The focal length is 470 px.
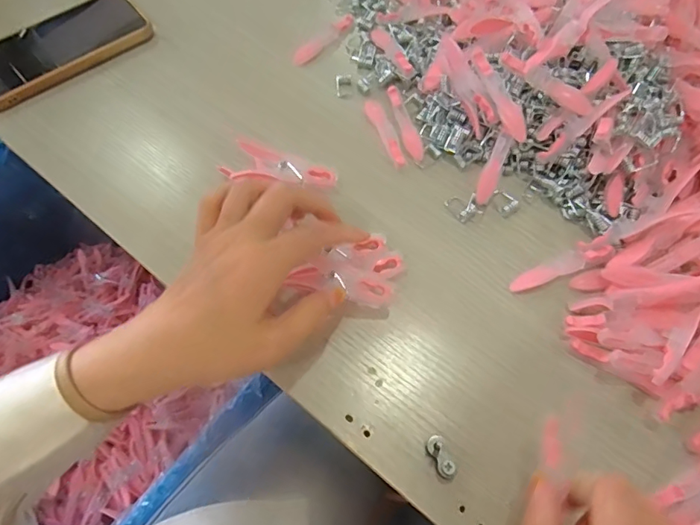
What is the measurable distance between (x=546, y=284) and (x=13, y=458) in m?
0.337

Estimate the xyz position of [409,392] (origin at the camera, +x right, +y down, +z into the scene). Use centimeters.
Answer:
(3.9, 8.4, 30.4)

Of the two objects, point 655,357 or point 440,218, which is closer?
point 655,357

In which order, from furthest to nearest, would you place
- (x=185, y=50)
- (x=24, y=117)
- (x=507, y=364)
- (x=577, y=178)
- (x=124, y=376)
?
(x=185, y=50), (x=24, y=117), (x=577, y=178), (x=507, y=364), (x=124, y=376)

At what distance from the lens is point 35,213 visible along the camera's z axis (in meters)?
0.925

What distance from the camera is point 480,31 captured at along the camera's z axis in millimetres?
386

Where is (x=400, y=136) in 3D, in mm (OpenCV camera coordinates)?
(43, -104, 387)

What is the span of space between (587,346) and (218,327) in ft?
0.761

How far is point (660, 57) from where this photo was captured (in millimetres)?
377

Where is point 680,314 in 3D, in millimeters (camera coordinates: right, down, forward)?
(212, 33, 292)

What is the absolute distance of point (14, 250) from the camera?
3.035 ft

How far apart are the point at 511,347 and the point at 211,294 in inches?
7.65

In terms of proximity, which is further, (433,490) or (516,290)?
(516,290)

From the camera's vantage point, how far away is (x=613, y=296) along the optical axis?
309 millimetres

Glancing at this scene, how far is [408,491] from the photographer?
0.277 meters

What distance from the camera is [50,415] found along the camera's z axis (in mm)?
253

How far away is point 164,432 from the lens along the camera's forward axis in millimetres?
762

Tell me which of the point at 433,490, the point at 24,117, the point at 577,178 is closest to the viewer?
the point at 433,490

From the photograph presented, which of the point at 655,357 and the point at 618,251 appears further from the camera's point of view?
the point at 618,251

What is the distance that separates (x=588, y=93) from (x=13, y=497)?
0.462 meters

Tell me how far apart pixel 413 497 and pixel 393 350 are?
0.089 m

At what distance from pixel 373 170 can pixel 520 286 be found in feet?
0.475

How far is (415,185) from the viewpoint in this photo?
14.71 inches
